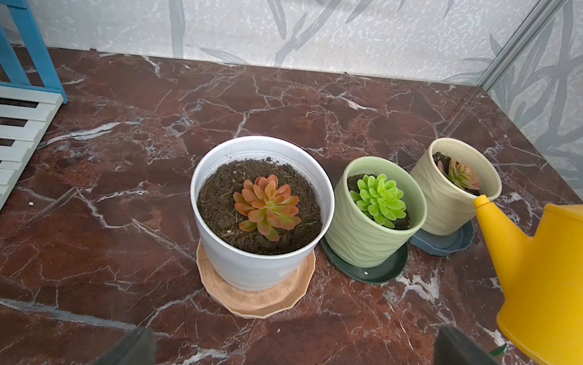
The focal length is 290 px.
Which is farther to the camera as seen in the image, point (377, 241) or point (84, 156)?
point (84, 156)

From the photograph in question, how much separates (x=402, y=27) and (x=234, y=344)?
66.8cm

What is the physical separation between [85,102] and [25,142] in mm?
104

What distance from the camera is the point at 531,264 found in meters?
0.262

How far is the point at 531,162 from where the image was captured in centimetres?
62.8

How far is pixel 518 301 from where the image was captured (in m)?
0.266

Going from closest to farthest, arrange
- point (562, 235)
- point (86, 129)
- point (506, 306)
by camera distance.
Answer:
point (562, 235) < point (506, 306) < point (86, 129)

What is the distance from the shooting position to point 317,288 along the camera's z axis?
0.348m

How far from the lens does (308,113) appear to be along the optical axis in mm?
536

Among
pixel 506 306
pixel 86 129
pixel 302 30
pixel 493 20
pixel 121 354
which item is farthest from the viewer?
pixel 493 20

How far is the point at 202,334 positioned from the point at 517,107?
88.8 cm

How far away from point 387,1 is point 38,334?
2.355 ft

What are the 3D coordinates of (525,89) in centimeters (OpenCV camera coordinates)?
(60.1, -22.3, 74.0)

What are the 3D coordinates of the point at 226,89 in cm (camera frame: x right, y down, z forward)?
(-11.7, -15.7, 52.1)

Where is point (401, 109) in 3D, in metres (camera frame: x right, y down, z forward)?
(0.238, -0.148, 0.625)

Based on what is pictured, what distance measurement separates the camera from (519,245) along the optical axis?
28.2cm

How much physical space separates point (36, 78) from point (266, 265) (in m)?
0.454

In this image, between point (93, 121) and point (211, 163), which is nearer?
point (211, 163)

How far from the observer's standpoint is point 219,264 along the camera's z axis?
26.2 cm

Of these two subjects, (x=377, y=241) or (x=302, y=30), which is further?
(x=302, y=30)

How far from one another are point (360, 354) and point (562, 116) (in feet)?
2.391

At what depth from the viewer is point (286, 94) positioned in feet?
1.812

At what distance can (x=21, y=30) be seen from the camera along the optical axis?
0.336m
